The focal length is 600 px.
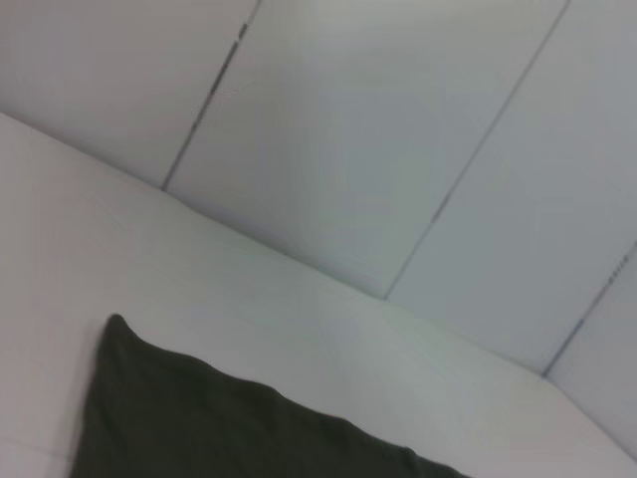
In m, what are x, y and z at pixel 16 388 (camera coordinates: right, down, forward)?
(-0.160, 0.079, 0.332)

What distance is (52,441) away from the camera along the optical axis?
312 mm

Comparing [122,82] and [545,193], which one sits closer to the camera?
[122,82]

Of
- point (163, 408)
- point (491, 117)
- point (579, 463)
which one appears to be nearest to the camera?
point (163, 408)

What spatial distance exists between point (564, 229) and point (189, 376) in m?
0.80

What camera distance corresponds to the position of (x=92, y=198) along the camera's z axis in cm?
68.4

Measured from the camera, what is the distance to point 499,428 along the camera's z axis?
0.73 m

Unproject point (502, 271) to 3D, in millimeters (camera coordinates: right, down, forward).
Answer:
(325, 49, 1040)

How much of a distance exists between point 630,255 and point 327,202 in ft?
1.87

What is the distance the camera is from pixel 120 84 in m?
0.81

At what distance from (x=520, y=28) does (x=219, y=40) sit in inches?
17.26

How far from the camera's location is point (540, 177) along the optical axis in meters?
0.99

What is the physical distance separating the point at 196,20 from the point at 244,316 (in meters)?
0.42

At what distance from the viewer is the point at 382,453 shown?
1.634 feet

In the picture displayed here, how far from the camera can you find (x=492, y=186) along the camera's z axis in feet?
3.21

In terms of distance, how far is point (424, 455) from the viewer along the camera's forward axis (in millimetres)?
541

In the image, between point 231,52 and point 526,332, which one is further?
point 526,332

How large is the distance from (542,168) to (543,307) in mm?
257

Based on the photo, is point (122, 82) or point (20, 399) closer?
point (20, 399)

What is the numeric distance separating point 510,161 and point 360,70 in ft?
0.95

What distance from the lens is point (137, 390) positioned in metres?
0.39

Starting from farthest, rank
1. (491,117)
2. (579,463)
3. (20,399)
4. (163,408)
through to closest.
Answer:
(491,117) → (579,463) → (163,408) → (20,399)

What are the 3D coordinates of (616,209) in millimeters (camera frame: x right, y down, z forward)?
(522, -57, 1050)
